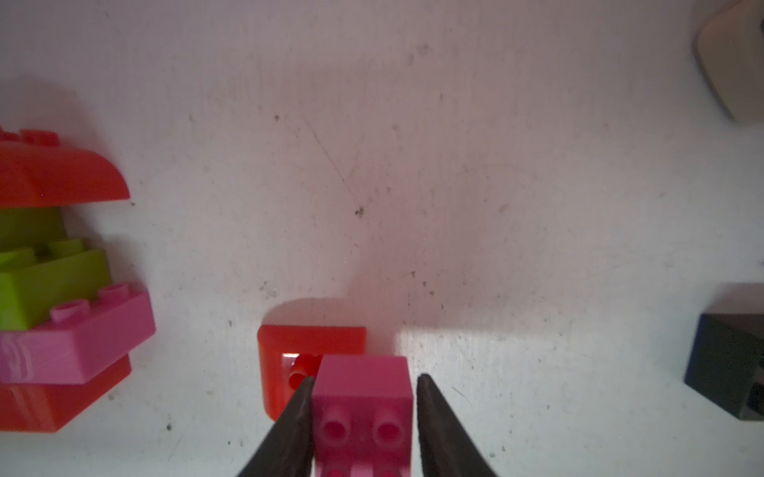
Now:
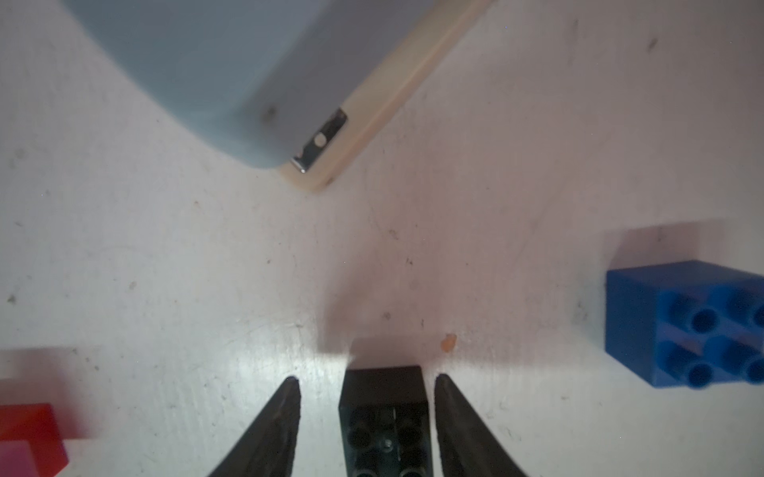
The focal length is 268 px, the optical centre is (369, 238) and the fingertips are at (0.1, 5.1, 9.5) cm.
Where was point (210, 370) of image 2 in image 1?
[556, 304]
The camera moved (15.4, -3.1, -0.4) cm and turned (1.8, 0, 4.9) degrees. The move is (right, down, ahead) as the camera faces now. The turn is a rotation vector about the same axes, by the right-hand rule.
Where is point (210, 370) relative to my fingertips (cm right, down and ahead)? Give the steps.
Same point in image 1: (556, 304)
Lens distortion: small
With the camera's turn undone = (556, 304) rotated by (-1.8, 0, -4.9) degrees = (563, 297)
Shift in x = 563 - 210 = 353 px
Pixels from centre = 563 - 369 = 194 px
Depth = (focal length * move right - pixels from centre * move ahead) / shift = (268 * 15.4 - 194 * (-0.4)) / 353 = (4127.2 - (-77.6)) / 353 = 4204.8 / 353 = 11.9 cm
Right of the camera ~ -7.1 cm
Down from the camera ~ 5.5 cm
Offset = (right, down, depth) - fingertips = (-7.1, 5.5, 11.9) - (0.1, 5.1, 9.5) = (-7.2, 0.4, 2.4) cm
Between the fingers? no
